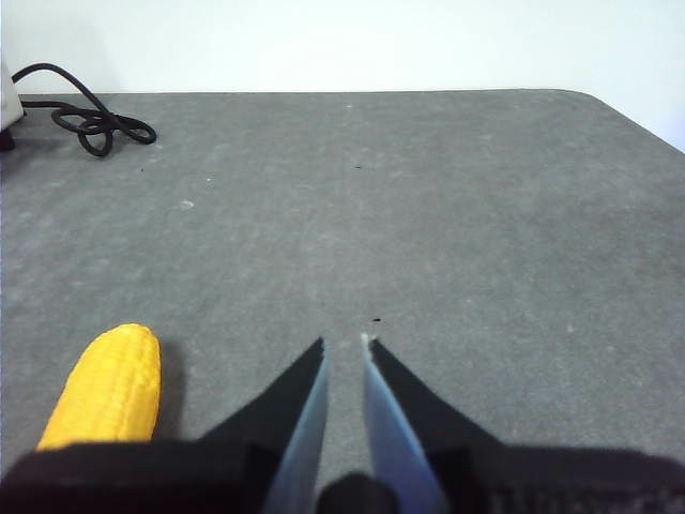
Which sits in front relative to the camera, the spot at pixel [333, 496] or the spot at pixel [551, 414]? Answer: That's the spot at pixel [333, 496].
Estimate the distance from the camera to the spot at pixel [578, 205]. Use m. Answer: Somewhere near 0.444m.
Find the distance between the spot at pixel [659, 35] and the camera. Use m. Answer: Roughly 0.704m.
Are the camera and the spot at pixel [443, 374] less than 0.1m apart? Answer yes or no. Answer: no
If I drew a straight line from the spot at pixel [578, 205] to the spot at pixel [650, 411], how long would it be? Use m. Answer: Roughly 0.233m in a straight line.
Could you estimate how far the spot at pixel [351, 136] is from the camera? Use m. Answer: It's 0.581m away.
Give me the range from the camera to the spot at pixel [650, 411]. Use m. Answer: 0.256m from the camera.
